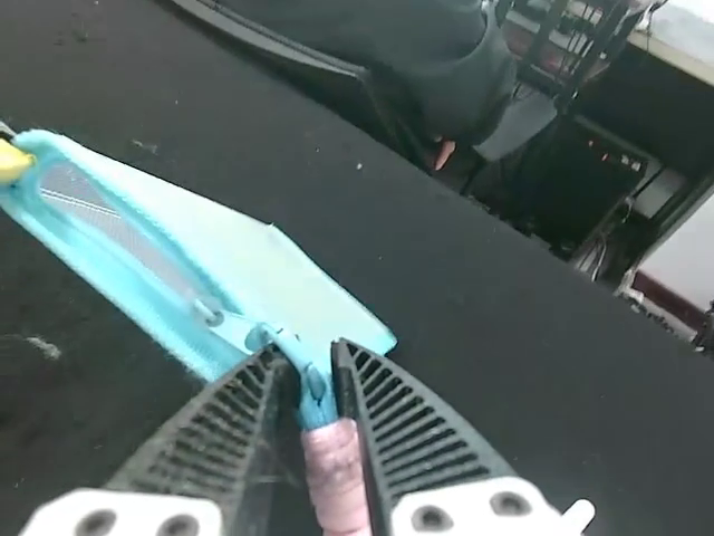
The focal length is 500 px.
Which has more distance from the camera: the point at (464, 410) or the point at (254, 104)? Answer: the point at (254, 104)
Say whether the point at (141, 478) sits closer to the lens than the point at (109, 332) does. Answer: yes
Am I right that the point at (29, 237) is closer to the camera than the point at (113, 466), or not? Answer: no
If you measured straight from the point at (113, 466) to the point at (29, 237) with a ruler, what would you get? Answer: 0.156 meters
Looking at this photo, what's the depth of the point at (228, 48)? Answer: 0.508 meters
